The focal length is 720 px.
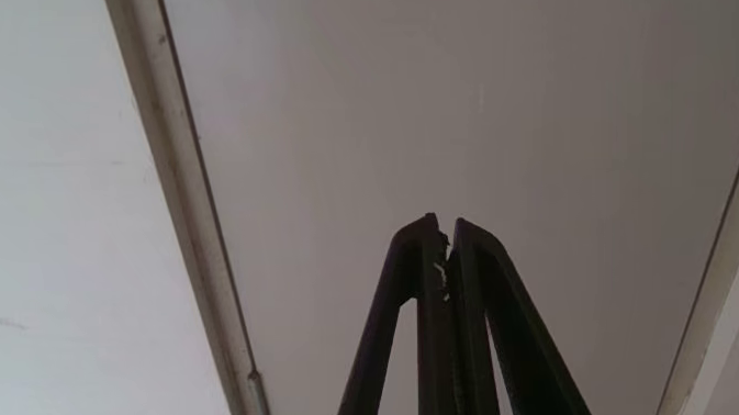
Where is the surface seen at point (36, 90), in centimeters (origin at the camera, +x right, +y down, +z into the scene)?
(-27.9, -9.8, 60.9)

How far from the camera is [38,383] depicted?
2.786 ft

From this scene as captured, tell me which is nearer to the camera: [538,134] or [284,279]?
[538,134]

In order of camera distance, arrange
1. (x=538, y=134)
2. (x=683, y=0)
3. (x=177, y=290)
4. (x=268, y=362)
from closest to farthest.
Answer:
(x=683, y=0) < (x=538, y=134) < (x=177, y=290) < (x=268, y=362)

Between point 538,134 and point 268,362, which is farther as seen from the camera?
point 268,362

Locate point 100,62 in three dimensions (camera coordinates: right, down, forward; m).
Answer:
(-0.218, -0.118, 0.590)

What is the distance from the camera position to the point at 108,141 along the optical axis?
2.086 feet

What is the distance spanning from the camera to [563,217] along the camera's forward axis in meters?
0.700

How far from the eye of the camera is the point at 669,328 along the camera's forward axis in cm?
79.0

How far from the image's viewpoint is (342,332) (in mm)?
813

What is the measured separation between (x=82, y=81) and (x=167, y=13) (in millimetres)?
91

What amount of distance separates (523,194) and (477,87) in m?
0.124

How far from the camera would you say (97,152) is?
0.642 metres

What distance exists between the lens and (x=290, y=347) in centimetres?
83.5

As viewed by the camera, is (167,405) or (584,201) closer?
(584,201)

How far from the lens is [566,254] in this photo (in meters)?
0.729

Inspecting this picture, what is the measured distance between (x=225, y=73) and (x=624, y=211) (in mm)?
398

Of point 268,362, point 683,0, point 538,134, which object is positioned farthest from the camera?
point 268,362

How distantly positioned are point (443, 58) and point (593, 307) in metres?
0.342

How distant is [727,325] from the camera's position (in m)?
0.756

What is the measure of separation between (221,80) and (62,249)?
250 mm

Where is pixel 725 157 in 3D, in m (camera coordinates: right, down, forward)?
(0.328, -0.046, 0.653)

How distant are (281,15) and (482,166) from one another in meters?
0.225
